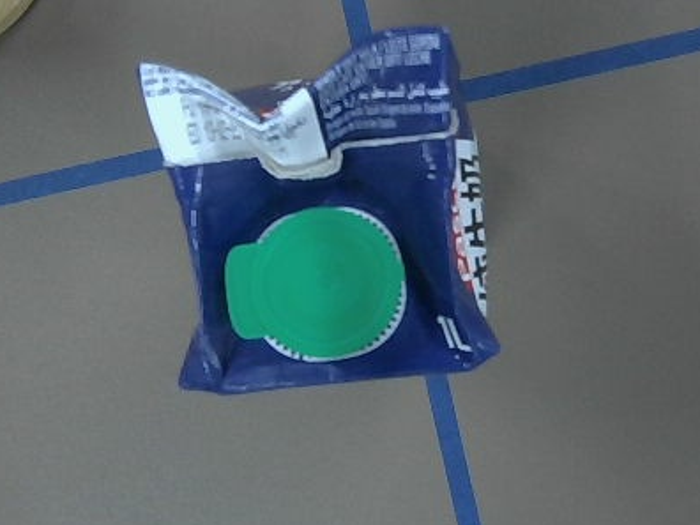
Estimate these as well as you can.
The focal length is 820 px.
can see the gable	Yes
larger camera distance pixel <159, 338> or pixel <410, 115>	Pixel <159, 338>
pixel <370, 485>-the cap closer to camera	The cap
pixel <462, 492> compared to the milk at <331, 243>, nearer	The milk at <331, 243>
